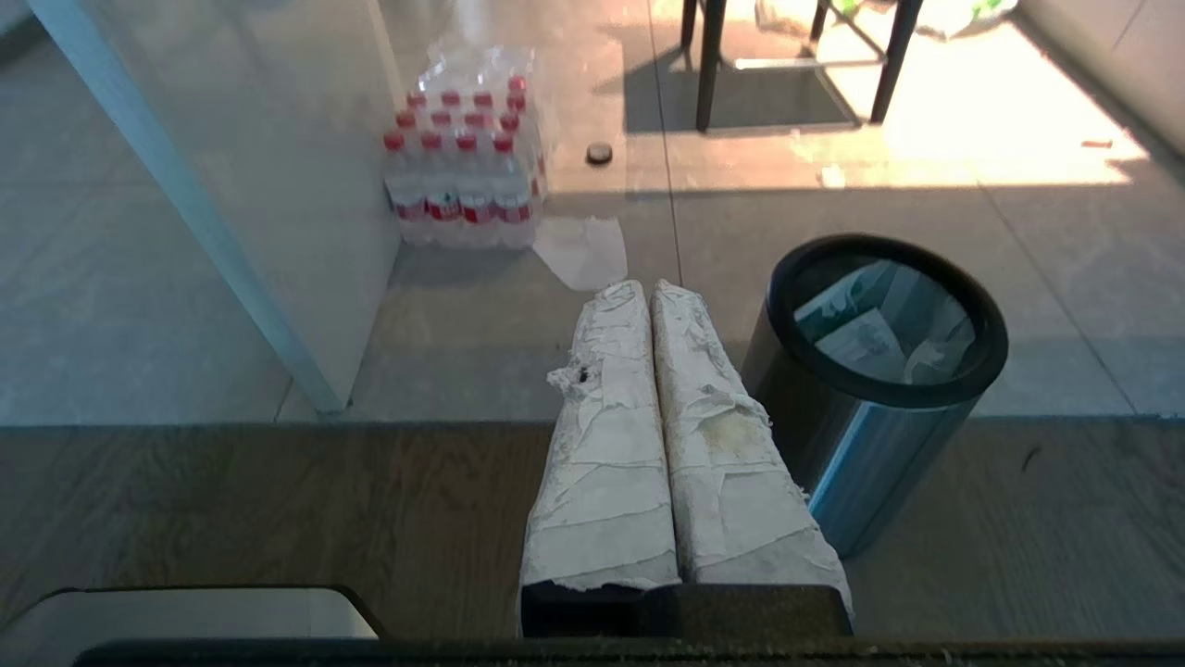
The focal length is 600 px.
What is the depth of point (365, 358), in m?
0.97
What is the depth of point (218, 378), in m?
0.96
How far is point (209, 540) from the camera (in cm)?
78.3
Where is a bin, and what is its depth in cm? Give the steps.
Location: (879, 388)
Edges: (765, 310), (942, 445)
Size in the image = √((942 - 765)² + (445 - 310)²) = 223 px
True size ≈ 20.6 cm
Depth = focal length · true size / size in the image = 600 · 20.6 / 223 = 55.4 cm
